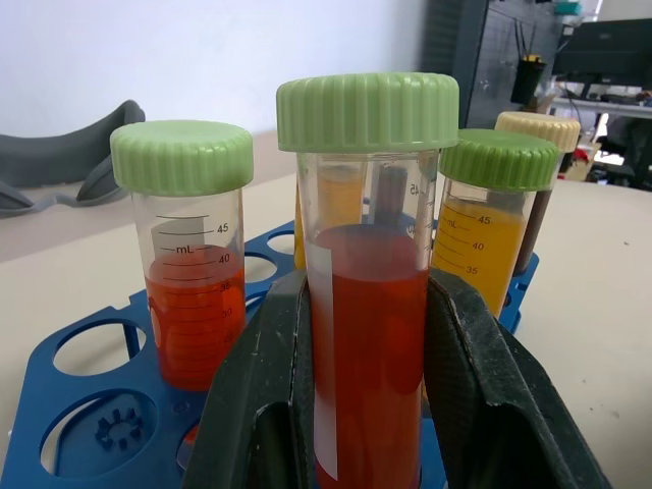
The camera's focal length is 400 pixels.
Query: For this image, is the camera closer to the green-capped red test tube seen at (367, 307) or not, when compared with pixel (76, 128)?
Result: yes
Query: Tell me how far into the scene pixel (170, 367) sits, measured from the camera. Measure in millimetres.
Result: 129 millimetres
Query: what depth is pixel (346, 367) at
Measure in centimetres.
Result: 8.0 centimetres
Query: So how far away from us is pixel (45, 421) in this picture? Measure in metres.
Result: 0.115 metres
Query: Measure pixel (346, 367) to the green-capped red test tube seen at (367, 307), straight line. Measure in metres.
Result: 0.014 metres
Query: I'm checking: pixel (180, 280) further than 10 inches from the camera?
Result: no
